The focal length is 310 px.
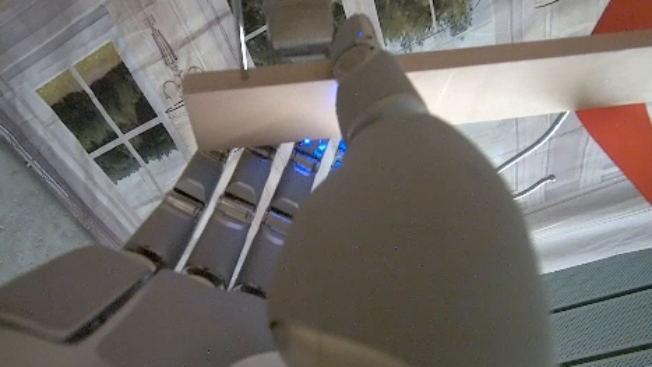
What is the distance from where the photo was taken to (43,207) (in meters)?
0.580

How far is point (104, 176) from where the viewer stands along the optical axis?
0.564m

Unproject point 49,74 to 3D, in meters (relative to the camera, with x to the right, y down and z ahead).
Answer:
(-0.455, -0.166, 0.471)

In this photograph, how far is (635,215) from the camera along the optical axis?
27.28 inches

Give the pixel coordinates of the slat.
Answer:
[571,67]

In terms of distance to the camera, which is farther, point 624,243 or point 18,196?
point 624,243

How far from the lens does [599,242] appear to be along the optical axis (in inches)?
28.58

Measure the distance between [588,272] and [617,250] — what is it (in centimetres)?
82.4

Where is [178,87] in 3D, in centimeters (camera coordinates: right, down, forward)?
(-24.8, -14.7, 50.3)

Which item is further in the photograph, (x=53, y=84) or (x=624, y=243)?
(x=624, y=243)

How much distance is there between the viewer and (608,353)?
1.193 meters

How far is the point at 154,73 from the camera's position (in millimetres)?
490

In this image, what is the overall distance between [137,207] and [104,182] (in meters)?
0.076

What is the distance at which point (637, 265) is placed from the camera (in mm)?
1372

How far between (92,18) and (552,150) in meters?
0.783

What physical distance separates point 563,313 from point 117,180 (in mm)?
1605

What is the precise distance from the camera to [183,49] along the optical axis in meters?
0.480
